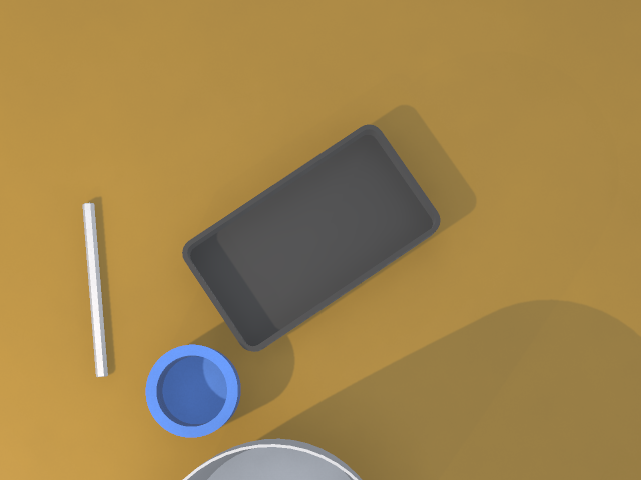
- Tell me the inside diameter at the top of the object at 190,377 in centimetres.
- Approximately 3.3cm
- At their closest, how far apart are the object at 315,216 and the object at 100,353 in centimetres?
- Approximately 4.2cm
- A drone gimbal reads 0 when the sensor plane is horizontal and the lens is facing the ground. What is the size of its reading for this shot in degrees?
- Approximately 7 deg
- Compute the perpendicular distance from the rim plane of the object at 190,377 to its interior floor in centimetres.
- Approximately 1.9cm
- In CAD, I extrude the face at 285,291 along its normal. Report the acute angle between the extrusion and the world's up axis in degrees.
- Approximately 0 deg
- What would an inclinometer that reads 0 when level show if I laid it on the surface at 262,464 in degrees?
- Approximately 0 deg
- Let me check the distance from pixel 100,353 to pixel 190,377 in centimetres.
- Approximately 4.5cm
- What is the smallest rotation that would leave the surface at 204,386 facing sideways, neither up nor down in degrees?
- Approximately 90 deg
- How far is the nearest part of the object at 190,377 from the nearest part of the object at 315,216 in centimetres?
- Approximately 0.9cm
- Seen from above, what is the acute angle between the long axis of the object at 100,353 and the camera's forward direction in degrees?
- Approximately 6 deg
